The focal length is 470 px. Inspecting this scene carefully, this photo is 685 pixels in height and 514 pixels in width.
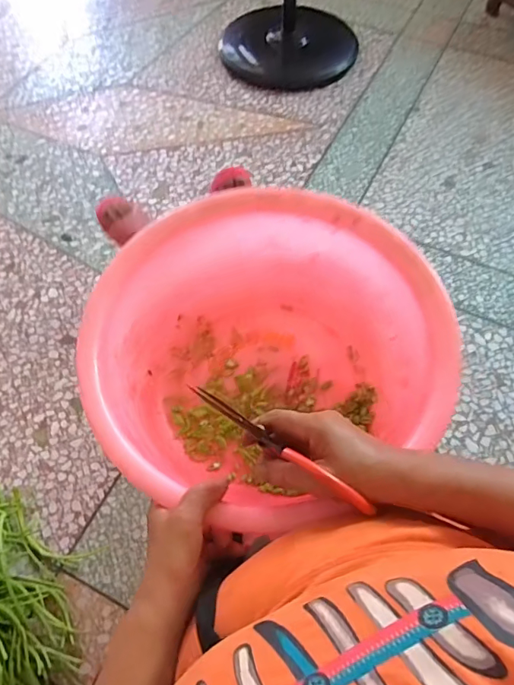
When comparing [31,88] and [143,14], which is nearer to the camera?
[31,88]

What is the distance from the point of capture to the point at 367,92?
149.5 centimetres

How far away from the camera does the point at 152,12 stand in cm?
177.8

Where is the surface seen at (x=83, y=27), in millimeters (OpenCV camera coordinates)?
(-590, -1048, 1738)

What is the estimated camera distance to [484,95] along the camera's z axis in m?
1.449

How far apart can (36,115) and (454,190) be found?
1.207 meters

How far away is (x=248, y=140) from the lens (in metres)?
1.389

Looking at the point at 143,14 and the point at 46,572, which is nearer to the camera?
the point at 46,572

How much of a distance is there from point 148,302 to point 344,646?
0.450 m

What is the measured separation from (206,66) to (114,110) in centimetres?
32.6

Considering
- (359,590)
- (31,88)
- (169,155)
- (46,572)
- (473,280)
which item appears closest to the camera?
(359,590)

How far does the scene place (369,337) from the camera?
0.574m

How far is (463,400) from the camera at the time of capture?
3.126ft

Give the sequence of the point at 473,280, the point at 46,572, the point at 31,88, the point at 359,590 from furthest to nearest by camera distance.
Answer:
the point at 31,88
the point at 473,280
the point at 46,572
the point at 359,590

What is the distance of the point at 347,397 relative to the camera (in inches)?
22.25

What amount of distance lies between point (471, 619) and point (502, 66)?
174.4 cm

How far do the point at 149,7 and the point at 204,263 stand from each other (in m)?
1.625

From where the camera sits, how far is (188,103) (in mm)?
1483

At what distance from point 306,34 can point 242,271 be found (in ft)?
4.279

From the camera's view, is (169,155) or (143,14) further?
(143,14)

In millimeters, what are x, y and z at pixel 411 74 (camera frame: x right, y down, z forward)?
(461, -786, 1530)

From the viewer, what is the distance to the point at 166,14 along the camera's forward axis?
175.8 centimetres

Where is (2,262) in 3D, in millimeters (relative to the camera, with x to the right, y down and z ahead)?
(-615, -185, 1160)
